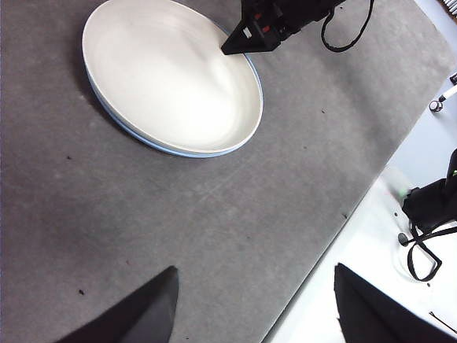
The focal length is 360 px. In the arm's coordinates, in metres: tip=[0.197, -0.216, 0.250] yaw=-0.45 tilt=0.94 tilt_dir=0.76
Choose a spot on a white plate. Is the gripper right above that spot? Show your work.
White plate: at (187, 98)
Where the gripper would land: (144, 341)
Offset right in the picture: about 0.008 m
Offset up in the picture: about 0.259 m
Picture right, in the arm's axes = (cos(yaw), sin(yaw)) = (cos(-0.45), sin(-0.45)) = (0.900, -0.435)
Picture up, in the arm's axes = (-sin(yaw), cos(yaw)) = (0.435, 0.900)
Move = offset right * picture right + offset up * picture up = 0.008 * (0.900, -0.435) + 0.259 * (0.435, 0.900) = (0.120, 0.230) m
Target = tip + move = (0.197, -0.216) + (0.120, 0.230) = (0.317, 0.014) m
Length of the move = sqrt(0.120^2 + 0.230^2) = 0.259 m
Lined up (within 0.02 m)? 0.259 >= 0.02, so no
